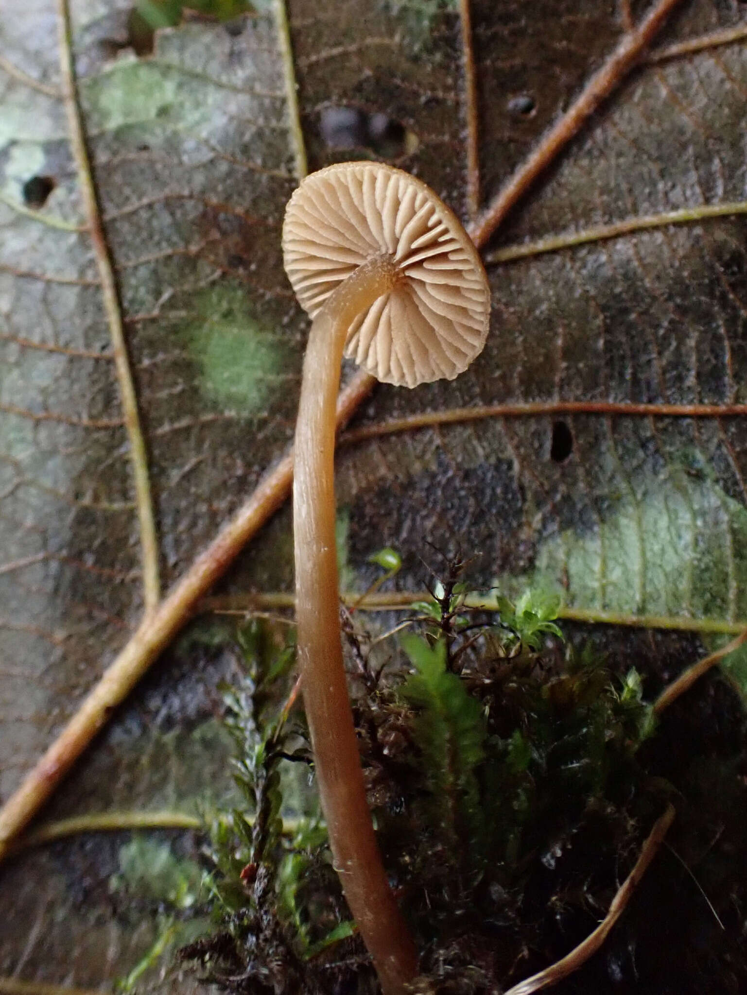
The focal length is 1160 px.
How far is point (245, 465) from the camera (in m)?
0.067
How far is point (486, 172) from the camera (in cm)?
6.6
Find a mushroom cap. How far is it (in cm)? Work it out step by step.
Position in the image: (420, 256)
Opposite edges: (315, 174), (466, 367)
Apparent size = √((466 - 315)² + (367 - 174)²) = 245 px
True size ≈ 1.3 cm
Depth = focal length × true size / apparent size = 1160 × 1.3 / 245 = 6.2 cm
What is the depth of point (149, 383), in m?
0.067
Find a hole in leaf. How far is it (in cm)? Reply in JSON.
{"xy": [366, 131], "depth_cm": 6.7}
